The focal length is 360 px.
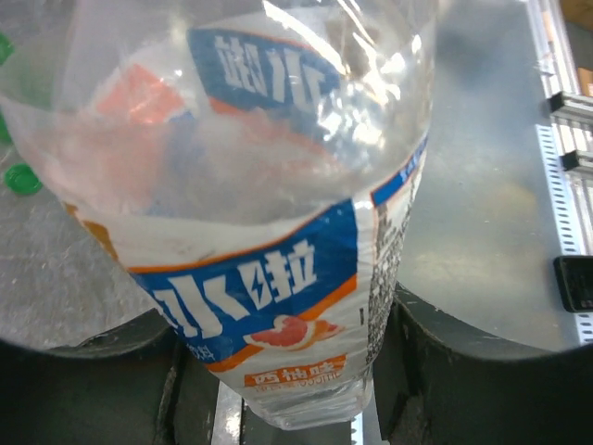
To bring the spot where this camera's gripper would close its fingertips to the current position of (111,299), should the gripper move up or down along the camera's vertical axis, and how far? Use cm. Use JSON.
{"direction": "down", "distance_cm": 5.5}

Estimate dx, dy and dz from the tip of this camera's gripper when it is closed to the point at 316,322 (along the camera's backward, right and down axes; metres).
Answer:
(0.073, 0.005, 0.001)

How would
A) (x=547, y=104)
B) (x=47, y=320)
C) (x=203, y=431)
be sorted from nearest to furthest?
(x=203, y=431) < (x=47, y=320) < (x=547, y=104)

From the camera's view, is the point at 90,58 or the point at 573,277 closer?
the point at 90,58

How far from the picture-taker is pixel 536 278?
0.51 m

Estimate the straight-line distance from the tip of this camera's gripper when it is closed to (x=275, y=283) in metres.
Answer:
0.08

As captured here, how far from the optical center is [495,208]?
1.738 feet

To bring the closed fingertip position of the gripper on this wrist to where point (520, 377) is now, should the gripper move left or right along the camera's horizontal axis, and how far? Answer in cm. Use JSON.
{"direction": "right", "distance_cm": 3.0}

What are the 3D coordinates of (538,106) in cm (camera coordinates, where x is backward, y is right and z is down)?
(-62.9, 41.5, -20.6)

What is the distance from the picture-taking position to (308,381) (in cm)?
10.0

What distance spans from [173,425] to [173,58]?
2.96 inches

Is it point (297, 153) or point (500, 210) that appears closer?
point (297, 153)

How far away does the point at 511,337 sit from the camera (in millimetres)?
468

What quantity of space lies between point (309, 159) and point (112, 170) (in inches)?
1.31

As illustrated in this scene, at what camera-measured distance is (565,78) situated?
0.67 meters

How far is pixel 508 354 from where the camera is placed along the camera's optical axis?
2.42 inches

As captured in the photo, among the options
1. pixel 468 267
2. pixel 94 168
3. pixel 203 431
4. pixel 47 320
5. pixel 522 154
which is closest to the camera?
pixel 94 168

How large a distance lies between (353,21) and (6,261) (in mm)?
400

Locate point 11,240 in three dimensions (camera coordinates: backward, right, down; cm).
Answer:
(-34.3, -27.7, 1.6)

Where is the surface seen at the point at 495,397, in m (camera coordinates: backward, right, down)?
(-0.053, 0.028, 0.025)

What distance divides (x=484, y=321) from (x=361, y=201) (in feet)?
1.57

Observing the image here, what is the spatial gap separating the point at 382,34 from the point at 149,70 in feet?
0.14

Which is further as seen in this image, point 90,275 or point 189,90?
point 90,275

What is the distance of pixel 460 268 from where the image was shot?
47.9 cm

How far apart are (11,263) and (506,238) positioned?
595 mm

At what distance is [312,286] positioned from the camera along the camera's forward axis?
68 mm

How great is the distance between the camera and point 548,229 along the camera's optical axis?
21.65 inches
